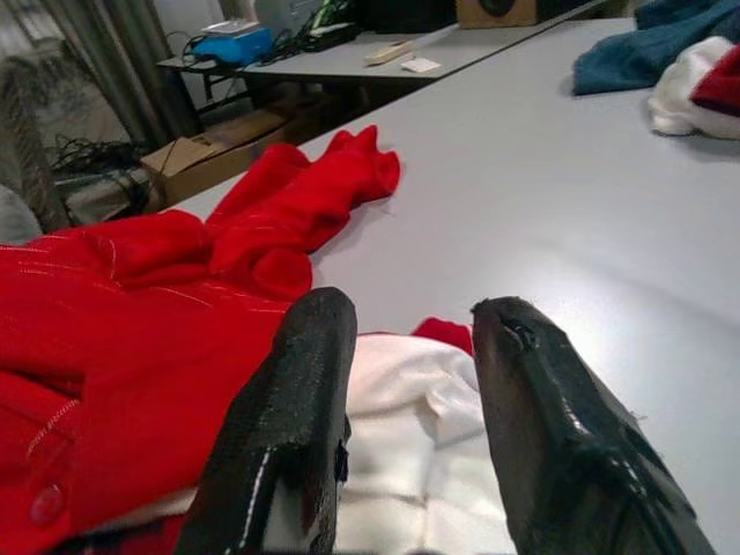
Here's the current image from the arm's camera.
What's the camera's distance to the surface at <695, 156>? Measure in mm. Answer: approximately 427 mm
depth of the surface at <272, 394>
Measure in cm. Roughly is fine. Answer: approximately 6 cm
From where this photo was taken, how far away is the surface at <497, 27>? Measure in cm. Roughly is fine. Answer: approximately 106 cm
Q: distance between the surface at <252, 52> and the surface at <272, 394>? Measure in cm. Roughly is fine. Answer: approximately 151 cm
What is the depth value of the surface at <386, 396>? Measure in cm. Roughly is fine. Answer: approximately 19 cm
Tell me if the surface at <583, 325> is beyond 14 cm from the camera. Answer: yep
